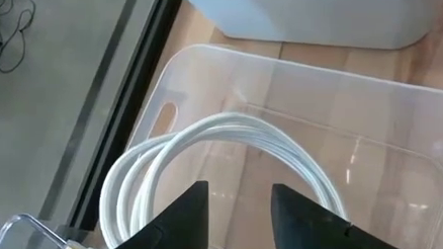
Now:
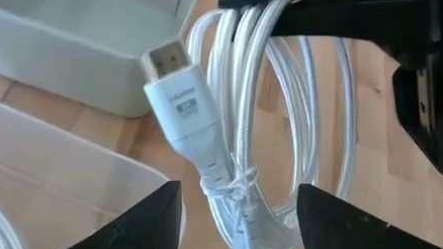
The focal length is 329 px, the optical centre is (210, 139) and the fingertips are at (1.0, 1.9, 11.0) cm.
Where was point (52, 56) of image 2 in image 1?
[319, 9]
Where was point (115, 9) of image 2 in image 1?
out of view
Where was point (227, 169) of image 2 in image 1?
out of view
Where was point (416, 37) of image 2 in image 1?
out of view
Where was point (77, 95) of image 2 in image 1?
[340, 40]
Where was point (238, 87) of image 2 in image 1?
out of view
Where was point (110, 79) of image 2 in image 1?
[380, 11]
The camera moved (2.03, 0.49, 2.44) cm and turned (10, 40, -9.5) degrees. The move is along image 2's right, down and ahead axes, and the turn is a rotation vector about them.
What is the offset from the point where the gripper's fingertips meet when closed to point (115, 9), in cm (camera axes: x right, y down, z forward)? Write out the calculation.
In image 1: out of view, so can't triangulate
Estimated depth ≈ 30.2 cm
Right of the camera = (x - centre x) * depth / focal length = (115 - 210) * 30.2 / 329 = -8.7 cm
Down from the camera = (y - centre y) * depth / focal length = (9 - 139) * 30.2 / 329 = -11.9 cm
From the fingertips = (right, down, depth) - fingertips = (-8.7, -11.9, 30.2) - (1.0, 1.9, 11.0) = (-9.7, -13.8, 19.2) cm
Is that point where the fingertips would close? no
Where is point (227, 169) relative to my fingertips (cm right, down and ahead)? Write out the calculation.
In image 1: out of view, so can't triangulate
Estimated depth ≈ 12.0 cm
Right of the camera = (x - centre x) * depth / focal length = (227 - 210) * 12.0 / 329 = 0.6 cm
Down from the camera = (y - centre y) * depth / focal length = (169 - 139) * 12.0 / 329 = 1.1 cm
From the fingertips = (right, down, depth) - fingertips = (0.6, 1.1, 12.0) - (1.0, 1.9, 11.0) = (-0.4, -0.8, 1.0) cm
Is that point where the fingertips would close? maybe
